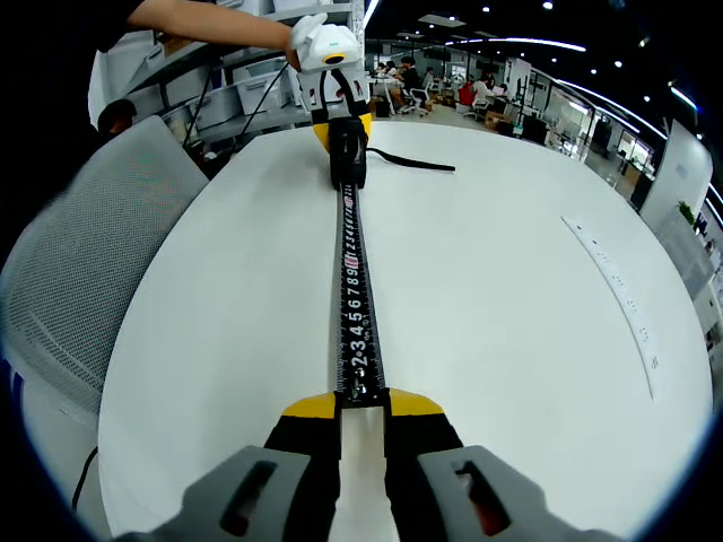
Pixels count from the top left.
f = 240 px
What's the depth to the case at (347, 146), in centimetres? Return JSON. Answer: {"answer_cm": 24.5}
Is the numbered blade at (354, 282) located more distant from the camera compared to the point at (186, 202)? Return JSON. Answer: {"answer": false}
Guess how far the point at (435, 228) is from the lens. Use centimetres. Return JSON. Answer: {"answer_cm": 23.2}
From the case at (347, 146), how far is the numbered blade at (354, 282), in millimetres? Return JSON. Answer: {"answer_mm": 175}
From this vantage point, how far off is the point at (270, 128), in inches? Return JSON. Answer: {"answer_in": 36.8}
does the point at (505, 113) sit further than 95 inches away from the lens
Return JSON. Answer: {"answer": true}
